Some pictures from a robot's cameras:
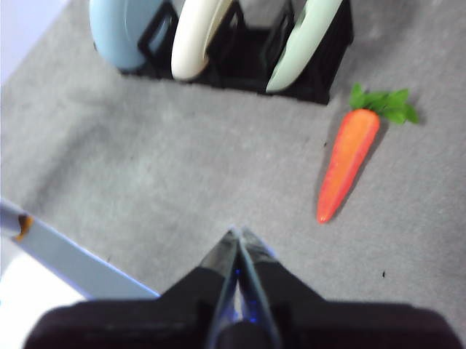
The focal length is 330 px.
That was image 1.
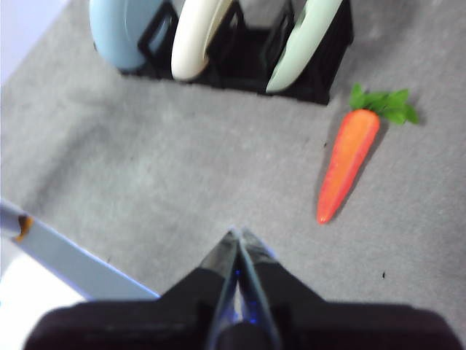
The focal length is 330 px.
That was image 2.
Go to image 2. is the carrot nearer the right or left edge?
Right

